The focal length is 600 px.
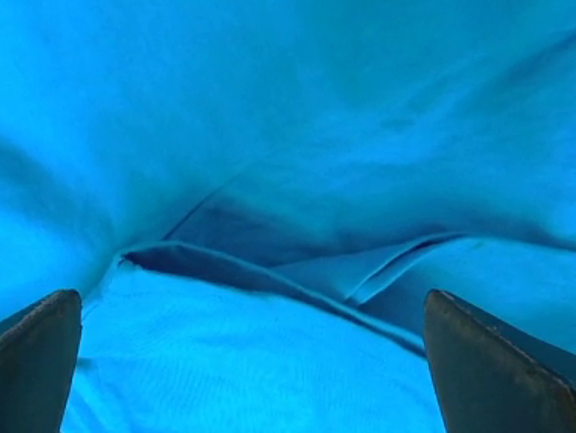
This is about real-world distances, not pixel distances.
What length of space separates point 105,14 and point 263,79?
0.180 feet

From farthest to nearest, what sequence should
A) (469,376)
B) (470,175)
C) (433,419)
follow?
(433,419)
(470,175)
(469,376)

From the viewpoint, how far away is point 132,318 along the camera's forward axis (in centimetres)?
22.9

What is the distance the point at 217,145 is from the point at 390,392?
0.115 meters

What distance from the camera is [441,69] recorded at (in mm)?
184

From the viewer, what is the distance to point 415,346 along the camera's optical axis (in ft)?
0.707

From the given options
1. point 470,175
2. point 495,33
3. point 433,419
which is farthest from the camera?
point 433,419

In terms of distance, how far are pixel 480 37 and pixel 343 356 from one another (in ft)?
0.391

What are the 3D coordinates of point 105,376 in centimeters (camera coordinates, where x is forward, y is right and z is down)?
(24.8, -7.7, 6.8)

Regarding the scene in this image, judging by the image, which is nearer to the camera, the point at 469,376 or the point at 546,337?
the point at 469,376

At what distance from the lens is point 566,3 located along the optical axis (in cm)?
17.6

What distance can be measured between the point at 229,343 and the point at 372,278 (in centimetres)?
6.4

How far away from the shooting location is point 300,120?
0.646 feet

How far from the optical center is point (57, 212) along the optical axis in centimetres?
22.2

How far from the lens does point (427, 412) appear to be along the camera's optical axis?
0.767ft

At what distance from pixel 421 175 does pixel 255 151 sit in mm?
56

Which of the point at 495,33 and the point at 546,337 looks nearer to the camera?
the point at 495,33

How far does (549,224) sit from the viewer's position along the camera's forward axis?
0.669ft

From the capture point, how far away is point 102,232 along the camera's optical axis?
0.732 ft

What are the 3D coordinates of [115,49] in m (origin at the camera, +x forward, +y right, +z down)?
(0.195, -0.057, -0.055)

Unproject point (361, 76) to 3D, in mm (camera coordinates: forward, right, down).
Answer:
(187, 22, -43)

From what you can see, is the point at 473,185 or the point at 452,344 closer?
the point at 452,344

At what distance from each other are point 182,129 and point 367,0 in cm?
7.3
